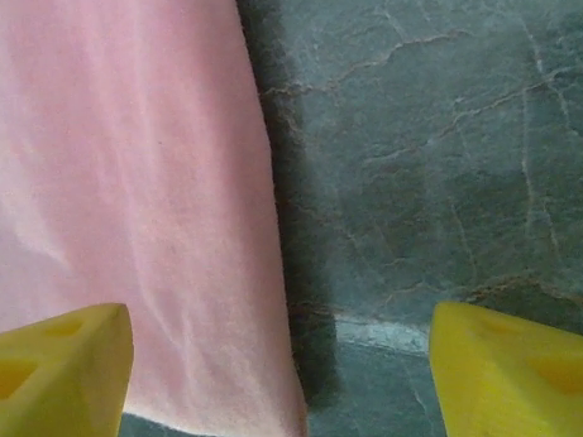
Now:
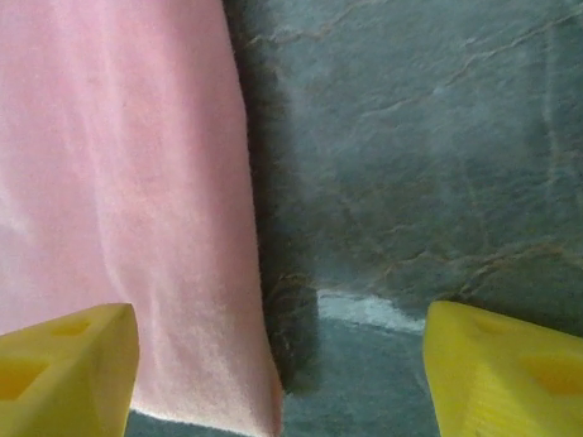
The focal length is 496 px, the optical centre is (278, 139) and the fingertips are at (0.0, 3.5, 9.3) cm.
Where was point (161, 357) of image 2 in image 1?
[195, 374]
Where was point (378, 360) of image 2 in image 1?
[381, 379]
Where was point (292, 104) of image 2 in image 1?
[302, 149]
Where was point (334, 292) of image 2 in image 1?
[341, 317]
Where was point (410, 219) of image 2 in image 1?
[408, 253]
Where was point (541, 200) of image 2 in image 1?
[521, 238]
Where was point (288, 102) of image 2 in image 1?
[299, 148]
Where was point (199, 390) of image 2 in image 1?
[231, 405]
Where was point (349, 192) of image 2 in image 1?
[354, 228]
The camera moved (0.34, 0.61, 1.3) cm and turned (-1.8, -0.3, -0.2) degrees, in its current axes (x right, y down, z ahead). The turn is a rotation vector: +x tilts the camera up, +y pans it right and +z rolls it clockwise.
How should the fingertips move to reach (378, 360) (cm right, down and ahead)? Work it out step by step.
Match in image 1: (381, 379)
Lens distortion: small
Without the rotation = (381, 379) rotated by (1.8, 0.3, 0.2) degrees = (381, 361)
Parallax in x = 381 - 378 = 3 px, too small to triangulate
Estimated depth ≈ 10.2 cm
Right of the camera = (x - centre x) × depth / focal length = (378 - 278) × 10.2 / 496 = 2.1 cm
Down from the camera = (y - centre y) × depth / focal length = (360 - 139) × 10.2 / 496 = 4.5 cm
Offset = (right, down, depth) - fingertips = (2.1, 4.5, 10.2) - (0.0, 3.5, 9.3) = (2.1, 1.0, 0.9) cm
Between the fingers? maybe
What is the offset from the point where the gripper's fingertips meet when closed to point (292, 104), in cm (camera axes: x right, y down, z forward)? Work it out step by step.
Match in image 1: (302, 149)
Lens distortion: small
Without the rotation = (302, 149) rotated by (1.8, 0.3, 0.2) degrees = (305, 134)
Parallax in y = 134 - 104 = 30 px
Pixels from centre = 134 - 139 = -5 px
Depth = (focal length × move down - pixels from centre × move ahead) / parallax = (496 × 0.61 - (-5) × 1.3) / 30 = (302.56 - (-6.5)) / 30 = 309.06 / 30 = 10.3 cm
Right of the camera = (x - centre x) × depth / focal length = (292 - 278) × 10.3 / 496 = 0.3 cm
Down from the camera = (y - centre y) × depth / focal length = (104 - 139) × 10.3 / 496 = -0.7 cm
Offset = (right, down, depth) - fingertips = (0.3, -0.7, 10.3) - (0.0, 3.5, 9.3) = (0.3, -4.2, 1.0) cm
Between the fingers? no
